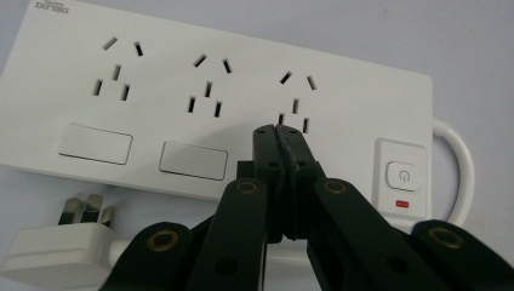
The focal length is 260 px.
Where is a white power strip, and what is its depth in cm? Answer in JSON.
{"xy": [140, 93], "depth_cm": 12.4}
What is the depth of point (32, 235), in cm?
10.2
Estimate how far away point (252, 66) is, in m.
0.134
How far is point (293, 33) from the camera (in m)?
0.169
